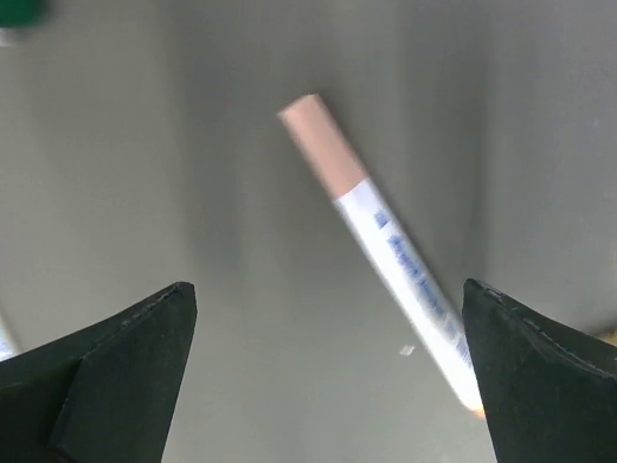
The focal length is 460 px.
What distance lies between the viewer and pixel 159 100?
0.155 metres

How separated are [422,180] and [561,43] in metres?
0.051

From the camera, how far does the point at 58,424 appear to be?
0.254 ft

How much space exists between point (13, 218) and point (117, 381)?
0.445ft

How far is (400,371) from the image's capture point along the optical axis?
6.81 inches

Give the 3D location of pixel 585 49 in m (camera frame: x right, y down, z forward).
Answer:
(0.071, -0.047, 0.115)

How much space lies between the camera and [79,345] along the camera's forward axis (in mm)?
94

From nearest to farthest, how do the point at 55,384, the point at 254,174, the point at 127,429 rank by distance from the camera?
the point at 55,384 → the point at 127,429 → the point at 254,174

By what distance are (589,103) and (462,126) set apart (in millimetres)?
33

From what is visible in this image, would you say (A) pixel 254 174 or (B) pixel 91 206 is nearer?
(A) pixel 254 174

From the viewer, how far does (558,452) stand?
0.280 ft

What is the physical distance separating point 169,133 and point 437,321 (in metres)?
0.111

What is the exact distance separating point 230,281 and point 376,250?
2.41 inches

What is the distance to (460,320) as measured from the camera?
157 millimetres

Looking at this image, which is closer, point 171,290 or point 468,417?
point 171,290

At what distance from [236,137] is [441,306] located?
0.289 ft

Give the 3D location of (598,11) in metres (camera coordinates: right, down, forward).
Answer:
(0.072, -0.055, 0.111)

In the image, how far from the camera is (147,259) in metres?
0.186

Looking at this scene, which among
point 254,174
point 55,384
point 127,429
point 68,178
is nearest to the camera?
point 55,384

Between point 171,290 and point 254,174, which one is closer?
point 171,290

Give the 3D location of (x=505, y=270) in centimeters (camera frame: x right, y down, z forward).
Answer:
(6.3, 1.2, 14.5)

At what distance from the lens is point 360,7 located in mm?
126

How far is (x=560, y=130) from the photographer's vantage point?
0.408ft
